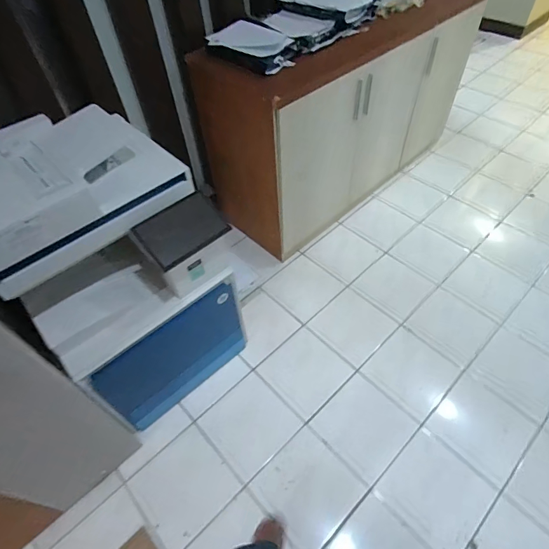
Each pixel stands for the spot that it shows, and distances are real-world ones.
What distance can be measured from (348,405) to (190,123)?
1.504 meters

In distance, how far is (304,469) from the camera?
4.488ft

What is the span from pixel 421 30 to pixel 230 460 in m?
2.014

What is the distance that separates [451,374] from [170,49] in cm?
177.7

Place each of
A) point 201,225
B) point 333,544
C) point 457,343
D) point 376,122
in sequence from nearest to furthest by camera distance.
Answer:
point 201,225, point 333,544, point 457,343, point 376,122

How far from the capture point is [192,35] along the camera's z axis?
60.19 inches

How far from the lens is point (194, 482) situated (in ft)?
4.515

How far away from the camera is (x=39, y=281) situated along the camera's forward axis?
3.506ft

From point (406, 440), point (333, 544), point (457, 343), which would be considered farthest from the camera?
point (457, 343)

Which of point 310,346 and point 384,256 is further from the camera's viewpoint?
point 384,256

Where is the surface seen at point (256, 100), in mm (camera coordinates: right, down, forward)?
(-74, -708, 1522)

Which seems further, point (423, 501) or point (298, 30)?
point (298, 30)

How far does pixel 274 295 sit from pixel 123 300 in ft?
2.692

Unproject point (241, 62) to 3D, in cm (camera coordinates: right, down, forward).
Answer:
(-13.1, -83.4, 147.5)

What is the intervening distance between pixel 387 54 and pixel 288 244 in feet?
3.041

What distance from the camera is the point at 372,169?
208.9 cm

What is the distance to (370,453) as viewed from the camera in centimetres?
136.9

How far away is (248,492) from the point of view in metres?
1.338

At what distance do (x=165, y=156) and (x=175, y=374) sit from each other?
789 mm

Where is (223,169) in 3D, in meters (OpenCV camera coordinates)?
(-0.264, -0.539, 1.934)

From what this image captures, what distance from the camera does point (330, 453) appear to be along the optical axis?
1.385 metres

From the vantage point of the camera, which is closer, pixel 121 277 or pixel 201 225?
pixel 201 225

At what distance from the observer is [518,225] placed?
212.2 centimetres
